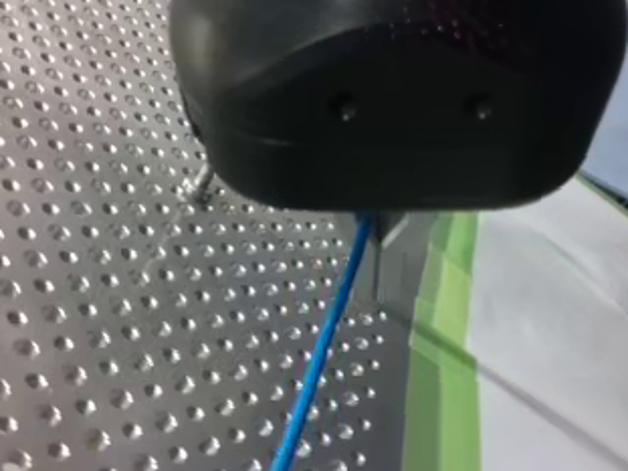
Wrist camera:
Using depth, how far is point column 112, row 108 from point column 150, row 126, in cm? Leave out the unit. 2.3
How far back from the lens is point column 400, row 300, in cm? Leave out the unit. 38.9
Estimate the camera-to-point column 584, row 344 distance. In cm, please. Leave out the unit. 50.2
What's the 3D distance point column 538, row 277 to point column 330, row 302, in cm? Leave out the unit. 26.1
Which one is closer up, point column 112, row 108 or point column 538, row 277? point column 112, row 108
